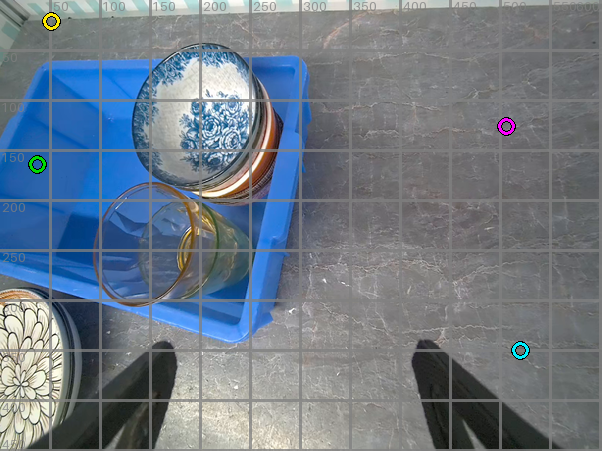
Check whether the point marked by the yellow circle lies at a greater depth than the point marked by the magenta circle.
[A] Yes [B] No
A
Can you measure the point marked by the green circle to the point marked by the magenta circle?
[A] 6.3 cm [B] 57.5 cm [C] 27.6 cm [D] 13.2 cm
B
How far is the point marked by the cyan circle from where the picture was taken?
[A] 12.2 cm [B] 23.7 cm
B
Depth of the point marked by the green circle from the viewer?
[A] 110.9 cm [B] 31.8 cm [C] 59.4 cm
B
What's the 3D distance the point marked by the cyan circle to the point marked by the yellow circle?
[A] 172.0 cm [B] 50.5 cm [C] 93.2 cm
C
